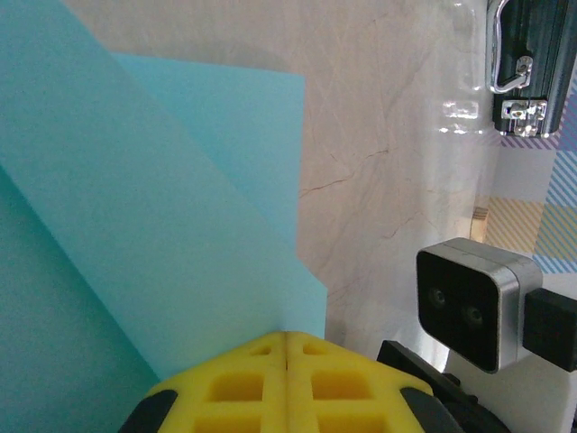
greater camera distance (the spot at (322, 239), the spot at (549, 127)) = the spot at (549, 127)
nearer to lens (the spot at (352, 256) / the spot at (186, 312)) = the spot at (186, 312)
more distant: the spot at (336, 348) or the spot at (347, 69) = the spot at (347, 69)
